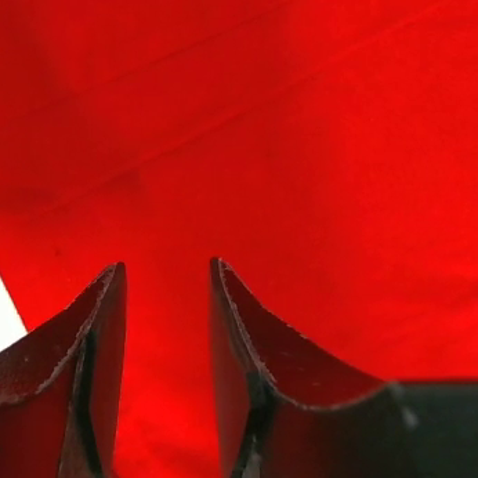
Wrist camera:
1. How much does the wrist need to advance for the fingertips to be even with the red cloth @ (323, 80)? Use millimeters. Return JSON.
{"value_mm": 60}
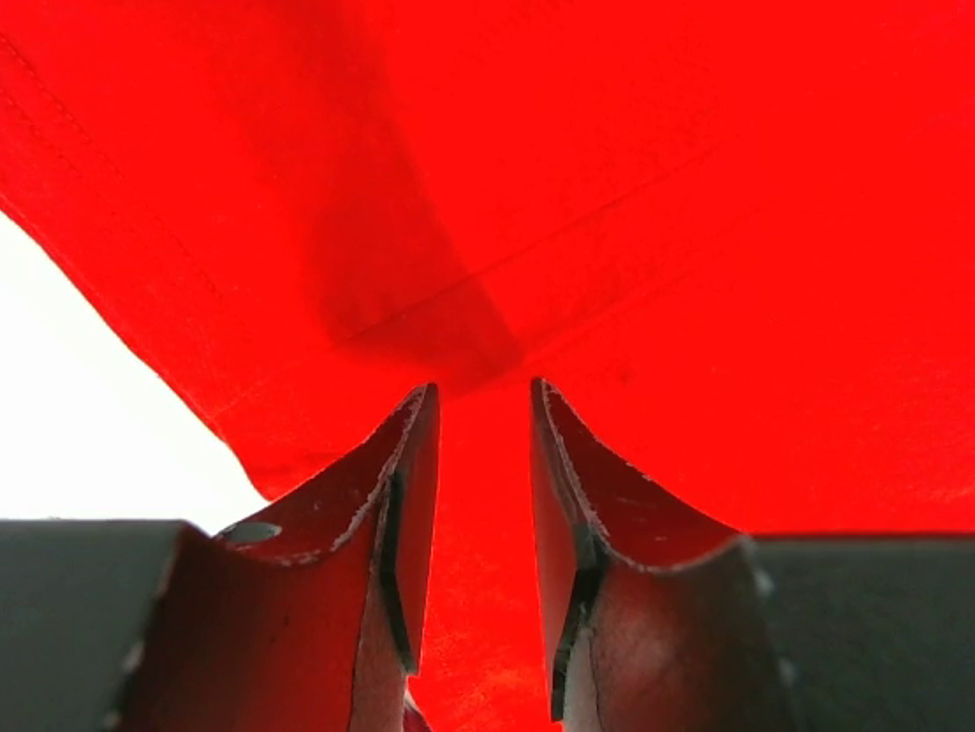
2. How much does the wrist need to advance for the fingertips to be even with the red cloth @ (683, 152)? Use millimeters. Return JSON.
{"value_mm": 36}
